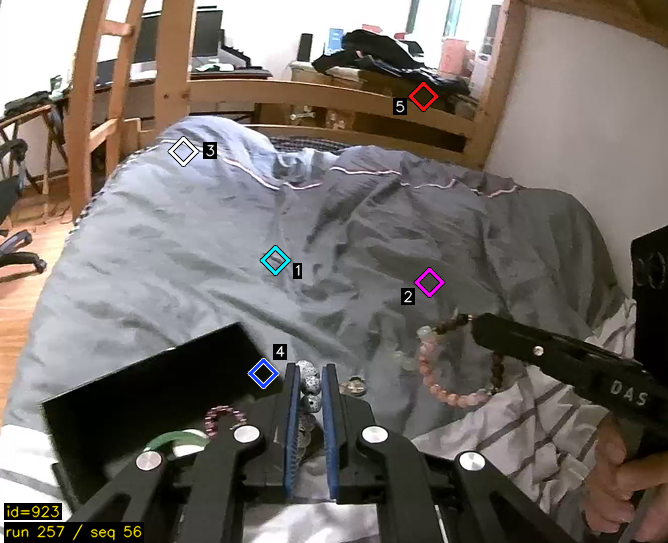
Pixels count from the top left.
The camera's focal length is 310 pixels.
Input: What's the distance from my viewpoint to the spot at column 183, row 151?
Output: 46.4 centimeters
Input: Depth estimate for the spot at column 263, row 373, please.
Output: 23.0 centimeters
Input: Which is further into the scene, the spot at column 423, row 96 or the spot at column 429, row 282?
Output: The spot at column 423, row 96
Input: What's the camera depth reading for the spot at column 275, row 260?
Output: 40.6 centimeters
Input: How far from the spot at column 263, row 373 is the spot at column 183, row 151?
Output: 42.3 centimeters
